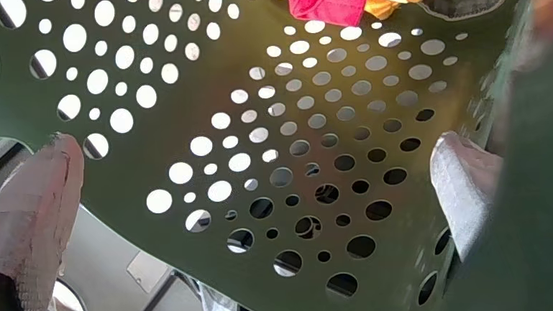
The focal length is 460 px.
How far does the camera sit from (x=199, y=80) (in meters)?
0.421

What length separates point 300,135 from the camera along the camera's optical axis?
403 millimetres

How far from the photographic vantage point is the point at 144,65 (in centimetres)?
37.8

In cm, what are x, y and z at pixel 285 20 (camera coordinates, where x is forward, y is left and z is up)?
(48.6, -0.6, 13.9)

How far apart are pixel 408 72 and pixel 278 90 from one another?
0.113m

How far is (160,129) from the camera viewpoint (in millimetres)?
389

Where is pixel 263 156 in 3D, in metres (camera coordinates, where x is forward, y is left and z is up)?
(0.395, 0.013, -0.001)

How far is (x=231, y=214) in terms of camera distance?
14.47 inches

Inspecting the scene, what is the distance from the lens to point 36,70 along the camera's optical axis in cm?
29.4

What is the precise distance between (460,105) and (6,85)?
0.324 metres

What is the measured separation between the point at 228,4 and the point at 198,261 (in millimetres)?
244

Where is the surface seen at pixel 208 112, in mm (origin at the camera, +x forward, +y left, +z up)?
(418, 64, 39)

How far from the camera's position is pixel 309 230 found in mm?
340

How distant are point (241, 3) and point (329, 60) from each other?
10.2cm

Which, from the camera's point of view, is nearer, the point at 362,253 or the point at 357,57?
the point at 362,253

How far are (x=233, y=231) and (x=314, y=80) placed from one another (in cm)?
16.8

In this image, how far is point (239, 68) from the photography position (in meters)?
0.445

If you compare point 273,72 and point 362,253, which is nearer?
point 362,253

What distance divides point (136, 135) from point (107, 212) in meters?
0.068

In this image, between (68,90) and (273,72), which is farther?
(273,72)

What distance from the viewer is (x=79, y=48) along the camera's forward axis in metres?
0.320
